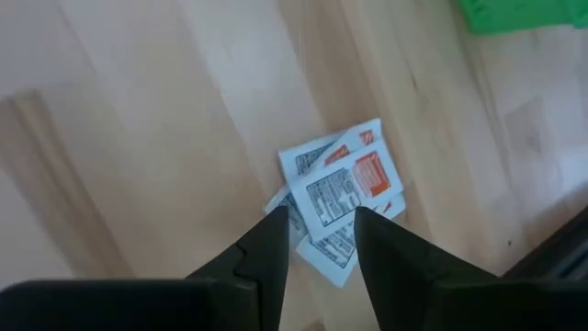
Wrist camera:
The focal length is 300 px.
The spot at column 110, row 219 — depth? Measure in cm. Round it. Leave out the unit.
=> 13
Which would the camera see as farther away: the spot at column 359, row 15 or the spot at column 160, row 272?
=> spot at column 359, row 15
Can you tell how far the spot at column 233, row 194 is from the camera? Measure in cm. Round it. Leave out the unit.
=> 15
I want to know how far the spot at column 265, row 253 is from the camera. Measure in cm. Round it. Leave out the unit.
=> 7
Estimate depth: the spot at column 299, row 76. Measure in cm. Round it. Leave out the unit.
=> 16
Camera distance of the spot at column 352, row 108? Measure in cm. Round it. Leave out the unit.
=> 17
What's the length of the vector from the spot at column 265, row 253 to the spot at column 359, row 15? Measure in cm. Round it. Leave out the unit.
=> 15
